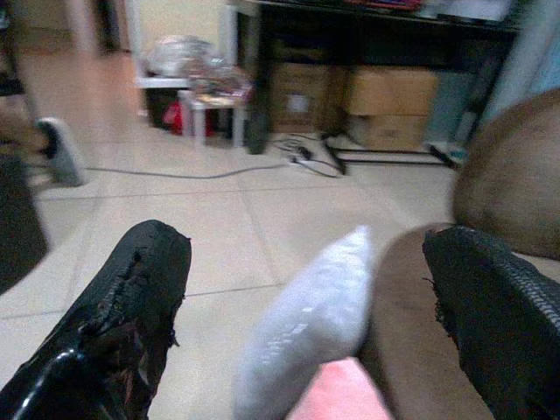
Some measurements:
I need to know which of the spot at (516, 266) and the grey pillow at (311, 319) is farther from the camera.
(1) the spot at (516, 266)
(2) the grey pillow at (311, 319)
2
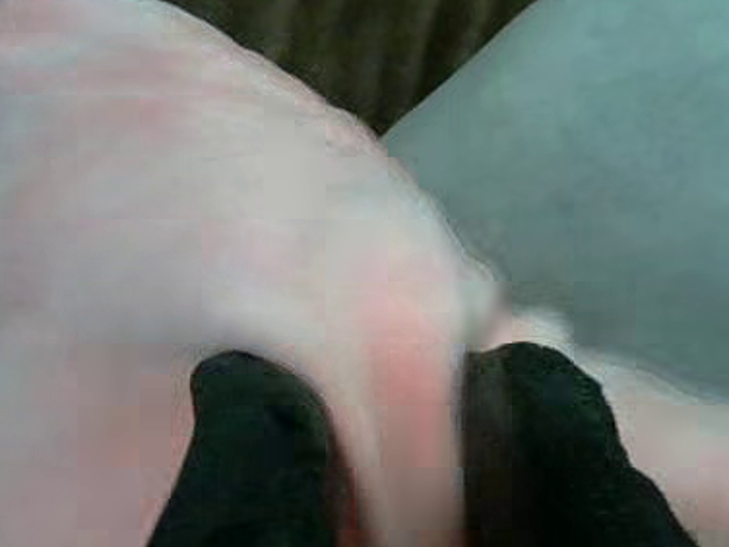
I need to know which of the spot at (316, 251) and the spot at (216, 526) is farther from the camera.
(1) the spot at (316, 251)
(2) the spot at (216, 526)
1
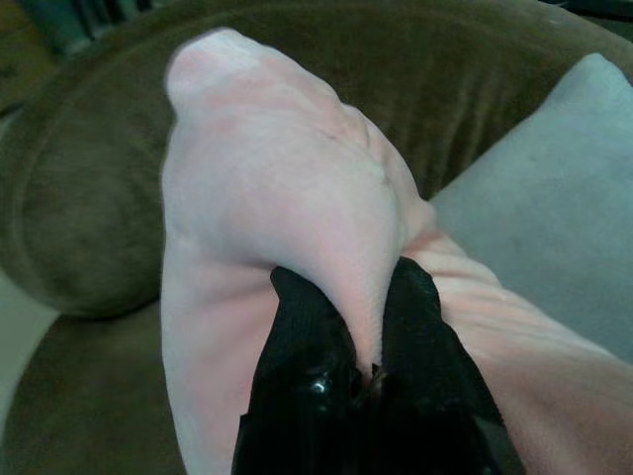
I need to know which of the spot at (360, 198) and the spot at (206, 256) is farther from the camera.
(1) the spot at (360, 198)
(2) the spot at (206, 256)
2
